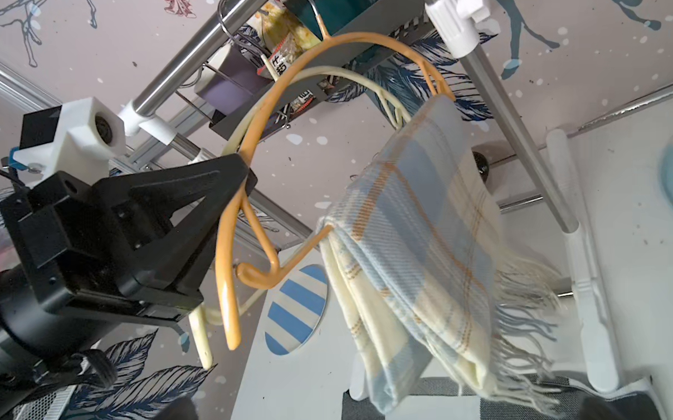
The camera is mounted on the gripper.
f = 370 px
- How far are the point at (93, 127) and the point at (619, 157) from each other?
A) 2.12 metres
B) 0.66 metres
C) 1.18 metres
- B) 0.66 metres
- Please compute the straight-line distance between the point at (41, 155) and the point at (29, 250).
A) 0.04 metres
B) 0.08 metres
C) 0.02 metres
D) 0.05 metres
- B) 0.08 metres
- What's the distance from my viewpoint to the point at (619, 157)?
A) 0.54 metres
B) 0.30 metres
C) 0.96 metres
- A) 0.54 metres
